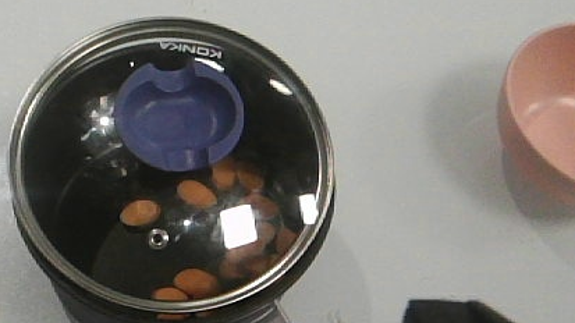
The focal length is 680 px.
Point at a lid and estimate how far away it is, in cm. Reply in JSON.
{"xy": [171, 148], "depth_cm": 31.4}
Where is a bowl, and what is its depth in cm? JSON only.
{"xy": [571, 89], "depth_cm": 48.7}
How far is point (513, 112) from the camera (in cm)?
42.0
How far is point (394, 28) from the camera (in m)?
0.529
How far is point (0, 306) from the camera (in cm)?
41.3
